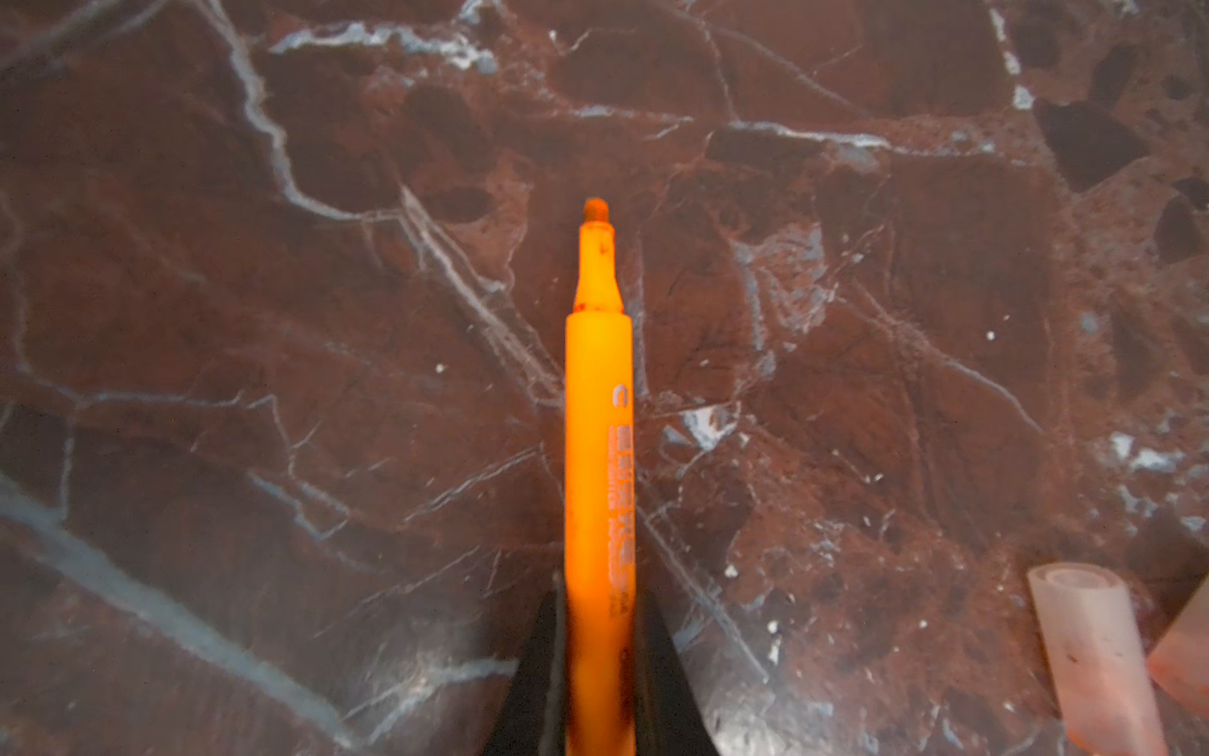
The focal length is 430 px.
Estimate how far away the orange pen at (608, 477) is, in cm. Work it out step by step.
Real size ≈ 1.4 cm
Edge pixels: (565, 477), (633, 477)
Apparent size = 633 - 565 = 68 px
Distance from the camera = focal length · real size / apparent size = 430 · 1.4 / 68 = 8.9 cm
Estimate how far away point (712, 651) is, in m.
0.100
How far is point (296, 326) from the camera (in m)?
0.102
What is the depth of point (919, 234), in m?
0.111
